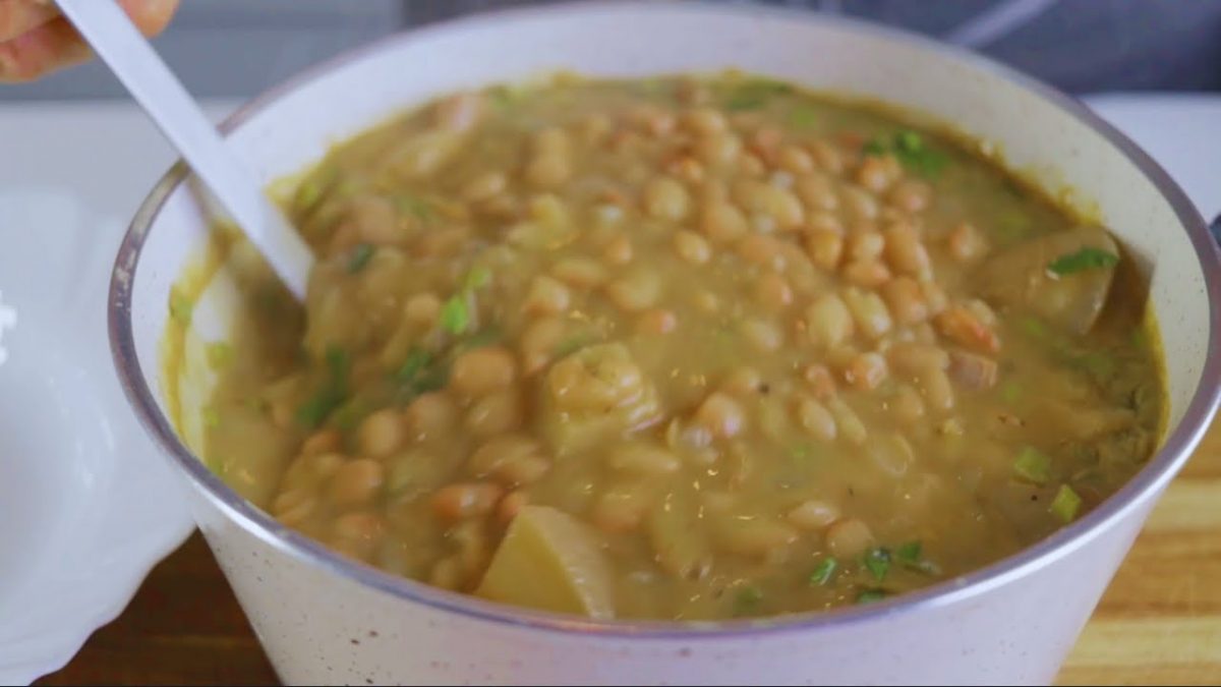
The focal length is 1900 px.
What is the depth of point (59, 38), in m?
0.421
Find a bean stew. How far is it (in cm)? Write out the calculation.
Location: (685, 352)
Edges: (179, 323), (1154, 359)
Size in pixels = sqrt((1154 - 179)^2 + (359 - 323)^2) = 976 px
True size: about 21.7 cm
Depth = focal length * true size / size in pixels = 1900 * 21.7 / 976 = 42.2 cm
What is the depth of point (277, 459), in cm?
41.5
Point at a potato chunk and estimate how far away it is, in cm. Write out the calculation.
Location: (549, 566)
Edges: (499, 548), (612, 588)
Size in pixels = sqrt((612 - 499)^2 + (588 - 548)^2) = 120 px
True size: about 2.3 cm
Depth = focal length * true size / size in pixels = 1900 * 2.3 / 120 = 36.4 cm
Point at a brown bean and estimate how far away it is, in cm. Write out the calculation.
Location: (643, 460)
Edges: (606, 457), (682, 463)
Size in pixels = sqrt((682 - 606)^2 + (463 - 457)^2) = 76 px
True size: about 1.5 cm
Depth = focal length * true size / size in pixels = 1900 * 1.5 / 76 = 37.5 cm
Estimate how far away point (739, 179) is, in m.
0.474
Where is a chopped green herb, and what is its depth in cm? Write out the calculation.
Location: (910, 153)
Edges: (867, 141), (945, 164)
Size in pixels = sqrt((945 - 867)^2 + (164 - 141)^2) = 81 px
True size: about 2.1 cm
Depth = focal length * true size / size in pixels = 1900 * 2.1 / 81 = 49.3 cm
